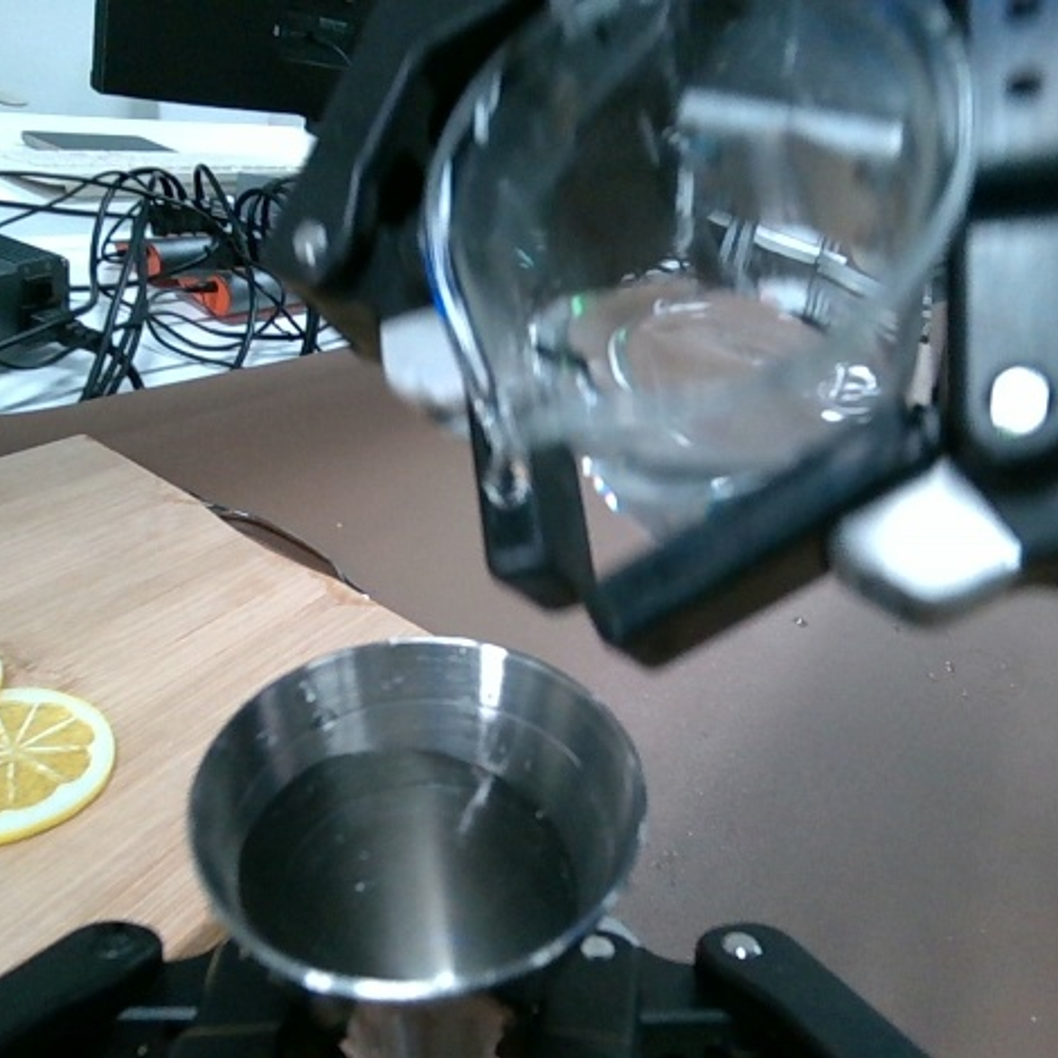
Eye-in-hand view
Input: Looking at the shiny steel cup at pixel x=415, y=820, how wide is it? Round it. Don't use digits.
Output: five centimetres
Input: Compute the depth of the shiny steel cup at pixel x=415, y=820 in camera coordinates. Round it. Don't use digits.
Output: twelve centimetres
